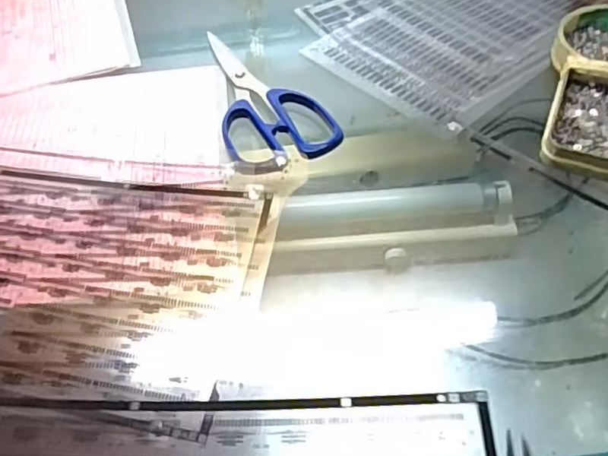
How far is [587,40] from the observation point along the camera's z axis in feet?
1.50

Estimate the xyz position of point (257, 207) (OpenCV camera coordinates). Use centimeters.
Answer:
(-2.9, -1.3, 35.5)

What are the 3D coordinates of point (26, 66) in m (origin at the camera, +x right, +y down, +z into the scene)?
(-0.239, -0.139, 0.475)

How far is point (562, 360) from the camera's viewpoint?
18.98 inches

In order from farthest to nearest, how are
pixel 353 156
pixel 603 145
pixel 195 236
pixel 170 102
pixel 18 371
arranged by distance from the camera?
pixel 353 156 → pixel 170 102 → pixel 603 145 → pixel 195 236 → pixel 18 371

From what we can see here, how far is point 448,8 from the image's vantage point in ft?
1.66

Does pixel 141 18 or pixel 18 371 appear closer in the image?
pixel 18 371

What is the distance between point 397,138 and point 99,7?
12.75 inches

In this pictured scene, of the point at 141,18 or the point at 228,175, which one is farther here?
the point at 141,18

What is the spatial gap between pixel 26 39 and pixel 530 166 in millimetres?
439

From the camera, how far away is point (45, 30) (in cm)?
51.1

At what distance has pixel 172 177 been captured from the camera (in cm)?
38.3

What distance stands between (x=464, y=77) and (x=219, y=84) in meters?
0.19

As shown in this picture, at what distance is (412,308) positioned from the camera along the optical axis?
515mm

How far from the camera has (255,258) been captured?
13.22 inches

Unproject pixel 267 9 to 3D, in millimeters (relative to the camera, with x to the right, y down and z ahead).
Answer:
(-48, -293, 755)

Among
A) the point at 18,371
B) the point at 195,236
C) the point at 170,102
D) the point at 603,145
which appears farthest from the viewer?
the point at 170,102

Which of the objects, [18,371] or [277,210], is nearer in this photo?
[18,371]

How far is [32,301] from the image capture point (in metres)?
0.33

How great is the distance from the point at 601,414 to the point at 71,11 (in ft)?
1.86

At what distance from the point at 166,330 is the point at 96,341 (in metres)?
0.04

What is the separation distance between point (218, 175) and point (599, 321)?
343 millimetres

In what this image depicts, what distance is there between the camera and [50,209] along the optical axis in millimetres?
369
